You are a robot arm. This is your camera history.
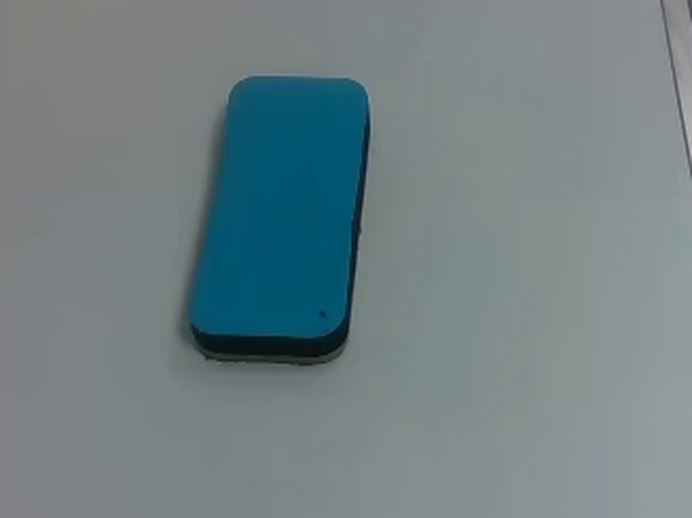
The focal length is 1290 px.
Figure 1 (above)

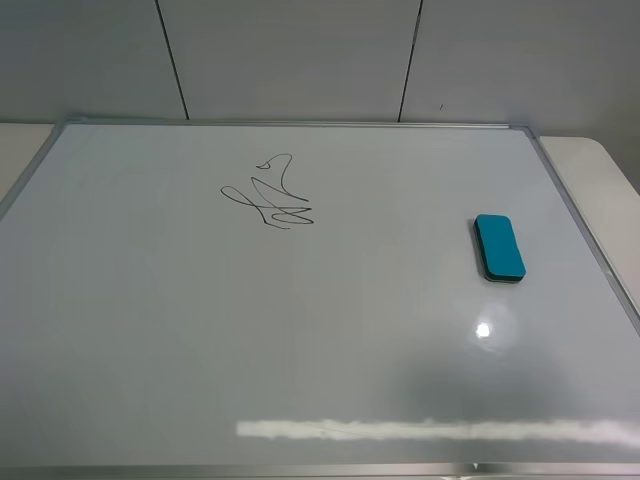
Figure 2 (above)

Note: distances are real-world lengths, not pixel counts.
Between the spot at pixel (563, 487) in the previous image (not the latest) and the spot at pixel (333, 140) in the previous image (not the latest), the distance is 14.3cm.
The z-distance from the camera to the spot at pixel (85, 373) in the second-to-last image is 42.1cm.
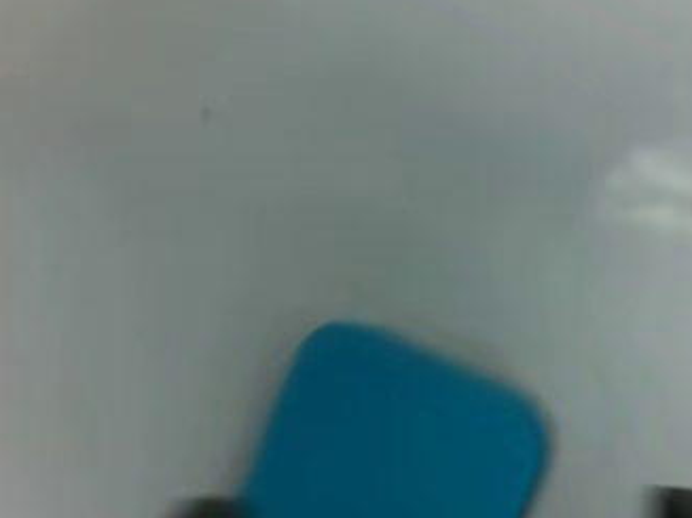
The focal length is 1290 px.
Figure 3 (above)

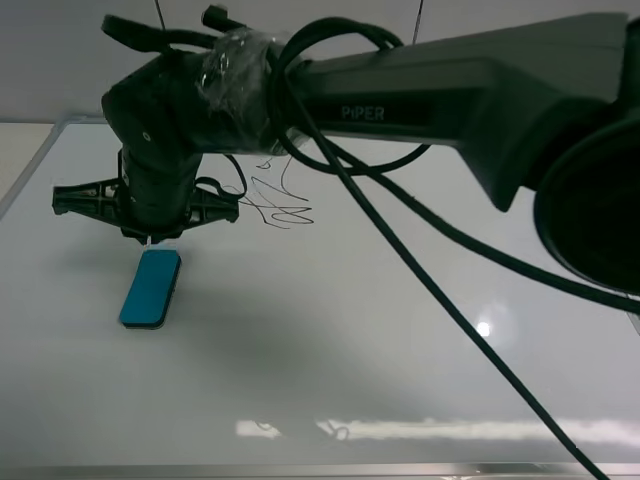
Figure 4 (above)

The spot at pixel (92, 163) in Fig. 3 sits 28.6cm from the camera.
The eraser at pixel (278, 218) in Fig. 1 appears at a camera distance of 43.0cm.
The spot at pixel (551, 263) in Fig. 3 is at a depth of 25.2cm.
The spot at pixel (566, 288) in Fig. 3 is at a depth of 25.0cm.
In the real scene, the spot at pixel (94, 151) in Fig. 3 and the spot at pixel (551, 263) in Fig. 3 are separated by 10.4cm, point to point.
